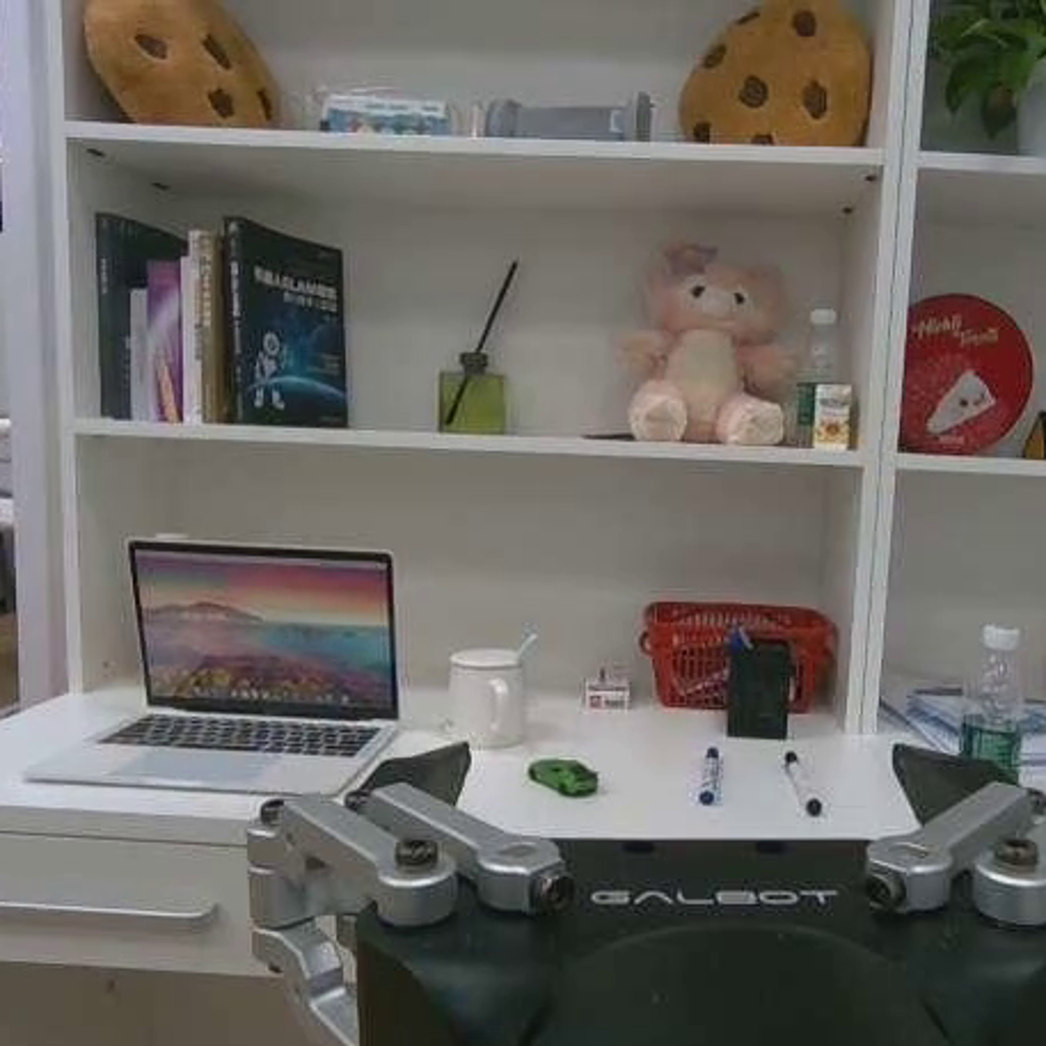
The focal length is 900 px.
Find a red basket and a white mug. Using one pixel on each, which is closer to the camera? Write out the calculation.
Red basket: at (685, 658), depth ≈ 116.0 cm
White mug: at (486, 696), depth ≈ 97.6 cm
Compare the depths: 97.6 < 116.0
Closer: white mug
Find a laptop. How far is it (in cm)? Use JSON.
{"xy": [264, 642], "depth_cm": 100.9}
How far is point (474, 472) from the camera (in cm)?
131.5
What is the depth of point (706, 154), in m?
1.023
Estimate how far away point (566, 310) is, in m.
1.283
